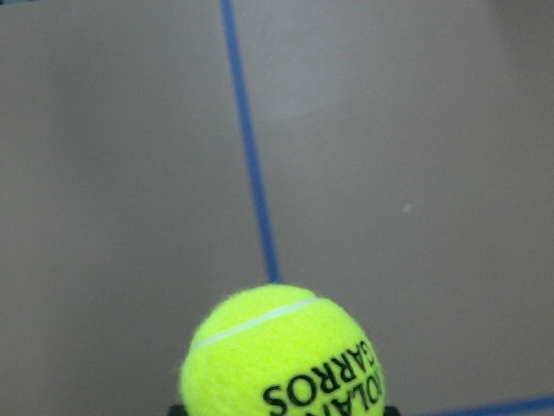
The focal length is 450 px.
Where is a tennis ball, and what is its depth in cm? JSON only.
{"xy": [277, 350], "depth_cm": 12.8}
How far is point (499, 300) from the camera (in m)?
0.352
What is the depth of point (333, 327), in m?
0.139
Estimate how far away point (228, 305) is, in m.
0.150
